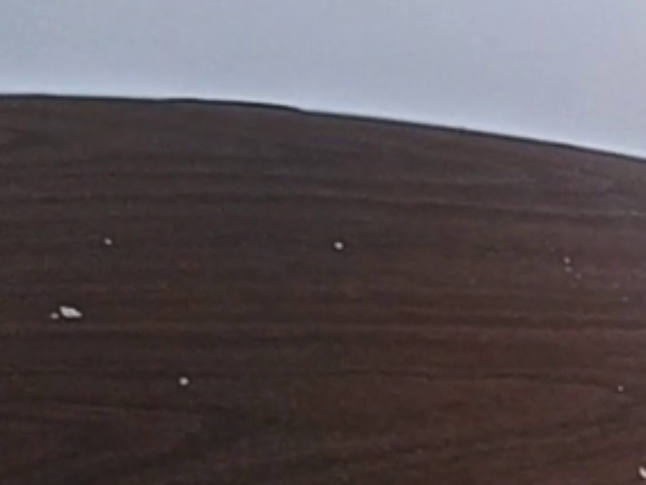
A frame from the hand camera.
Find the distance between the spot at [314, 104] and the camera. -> 51.1 centimeters.
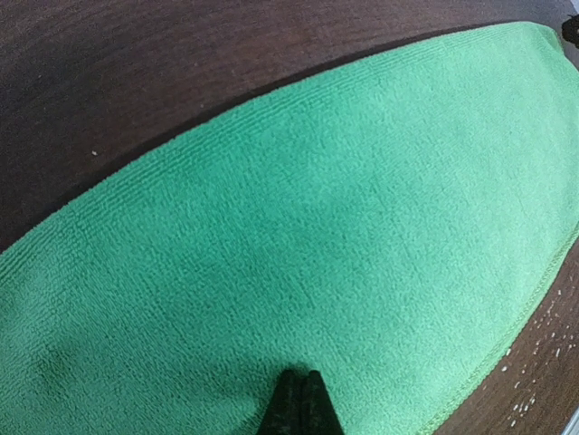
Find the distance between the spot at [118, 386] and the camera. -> 7.8 centimeters.
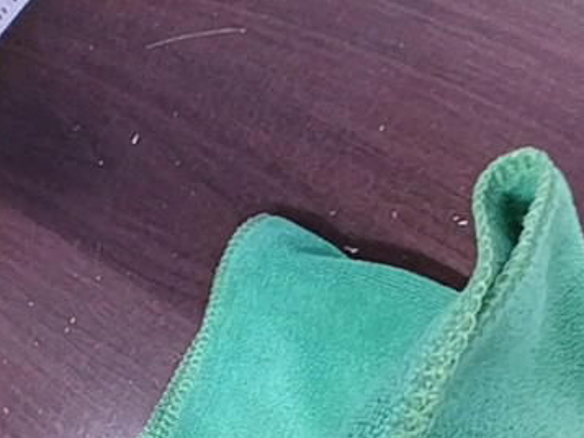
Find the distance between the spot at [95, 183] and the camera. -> 26.8 centimeters.
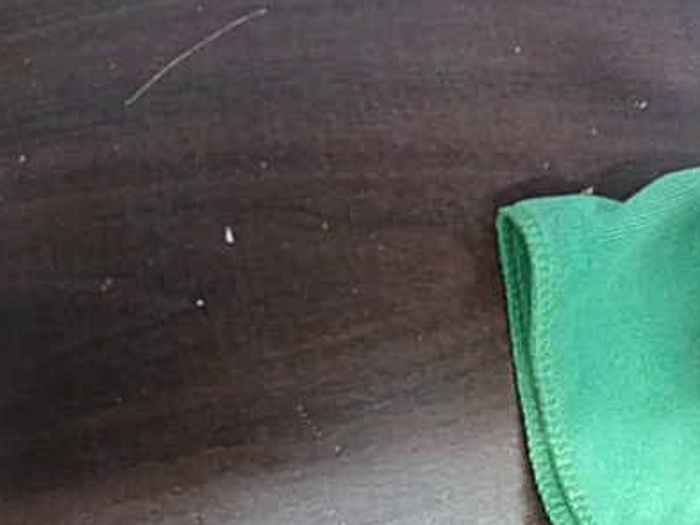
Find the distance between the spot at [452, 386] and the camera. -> 18.1 centimeters.
